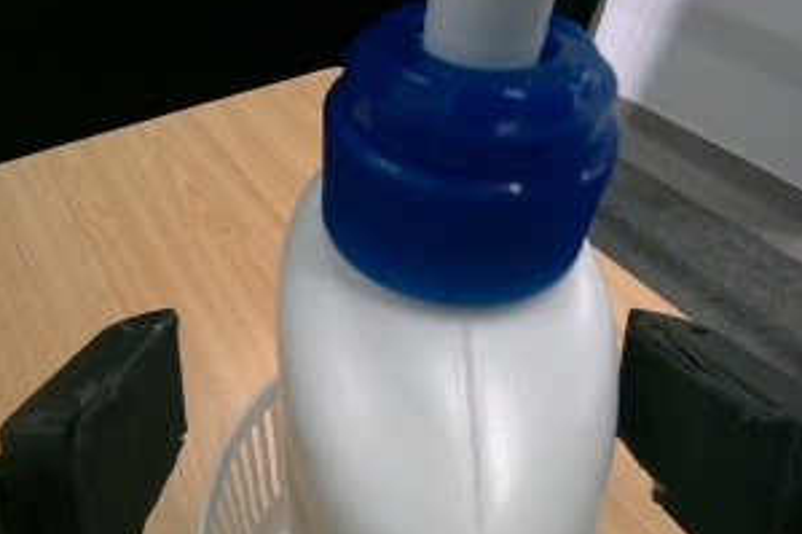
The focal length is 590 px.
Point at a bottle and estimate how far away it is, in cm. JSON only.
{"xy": [449, 342], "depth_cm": 6.0}
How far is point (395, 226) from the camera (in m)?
0.056
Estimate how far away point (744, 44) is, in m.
1.283
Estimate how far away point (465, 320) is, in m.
0.061
